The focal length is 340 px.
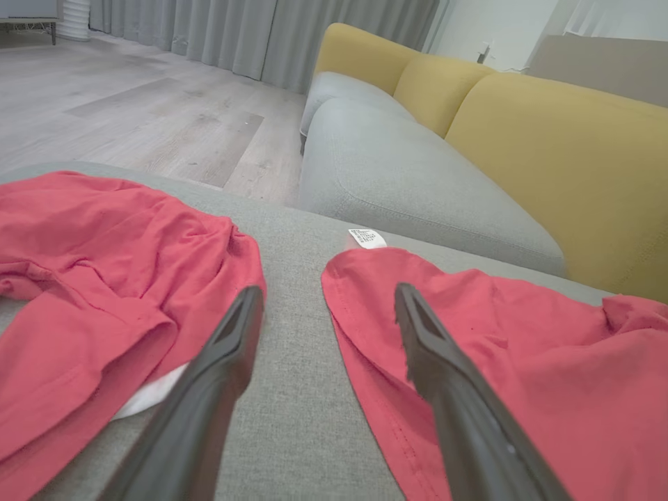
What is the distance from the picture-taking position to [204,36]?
10.384 feet

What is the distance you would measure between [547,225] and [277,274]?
0.837 metres

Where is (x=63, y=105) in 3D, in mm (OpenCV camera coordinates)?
(-1147, -619, 1402)

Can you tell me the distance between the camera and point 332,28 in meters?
2.564

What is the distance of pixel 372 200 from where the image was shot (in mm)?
641

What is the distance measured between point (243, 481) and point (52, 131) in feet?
4.995

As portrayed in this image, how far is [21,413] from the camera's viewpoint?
0.407 feet

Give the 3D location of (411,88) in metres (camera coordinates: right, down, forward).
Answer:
(0.500, -1.048, 2.236)

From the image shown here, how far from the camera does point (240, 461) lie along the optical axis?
158 millimetres

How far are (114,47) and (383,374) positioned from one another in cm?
343.5

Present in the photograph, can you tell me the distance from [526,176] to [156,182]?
993 mm

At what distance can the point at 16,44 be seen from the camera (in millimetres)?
1938

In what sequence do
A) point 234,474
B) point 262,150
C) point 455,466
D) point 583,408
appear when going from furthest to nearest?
point 262,150 > point 583,408 > point 234,474 > point 455,466

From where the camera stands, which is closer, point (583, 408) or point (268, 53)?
point (583, 408)

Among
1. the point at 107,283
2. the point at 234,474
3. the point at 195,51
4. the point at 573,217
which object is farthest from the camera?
the point at 195,51

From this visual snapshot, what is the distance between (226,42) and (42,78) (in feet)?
6.533

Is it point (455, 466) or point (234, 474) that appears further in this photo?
point (234, 474)

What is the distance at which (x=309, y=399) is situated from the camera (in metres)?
0.196

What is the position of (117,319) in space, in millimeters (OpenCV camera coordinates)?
(-113, 36, 172)

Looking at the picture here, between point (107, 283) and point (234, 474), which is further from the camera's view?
point (107, 283)

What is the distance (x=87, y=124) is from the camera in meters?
1.312

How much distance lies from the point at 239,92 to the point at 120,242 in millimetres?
2793

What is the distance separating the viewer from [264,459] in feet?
0.533
